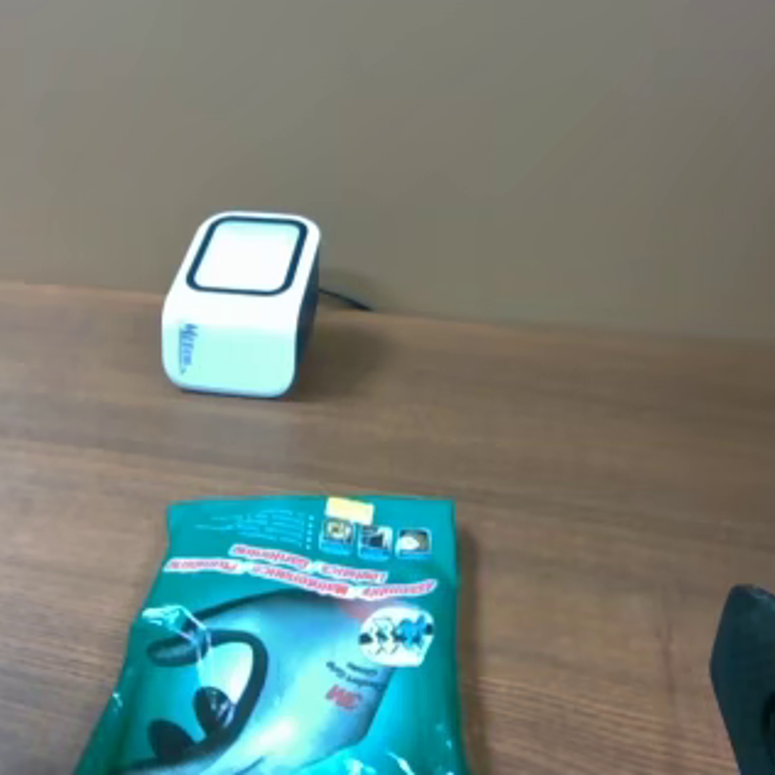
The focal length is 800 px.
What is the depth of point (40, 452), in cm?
46.2
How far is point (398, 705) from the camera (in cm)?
28.4
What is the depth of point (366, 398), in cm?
51.9
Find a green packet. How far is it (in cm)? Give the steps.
Location: (293, 651)
Endpoints: (131, 635), (454, 635)
Span in pixels = 454 − 131 = 323 px
Actual span ≈ 12.7 cm
Distance = focal length × actual span ÷ span in pixels = 800 × 12.7 ÷ 323 = 31.5 cm
